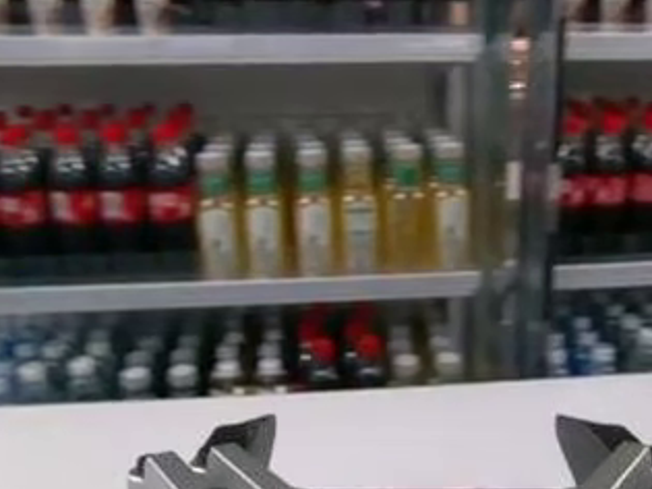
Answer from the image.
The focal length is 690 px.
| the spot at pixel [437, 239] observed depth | 1088mm |
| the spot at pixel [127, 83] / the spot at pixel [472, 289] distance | 758mm |
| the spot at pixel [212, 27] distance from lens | 1041mm |
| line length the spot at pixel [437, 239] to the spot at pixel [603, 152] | 303mm |
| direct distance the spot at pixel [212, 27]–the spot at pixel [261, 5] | 82mm |
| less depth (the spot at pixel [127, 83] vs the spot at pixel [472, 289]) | the spot at pixel [472, 289] |
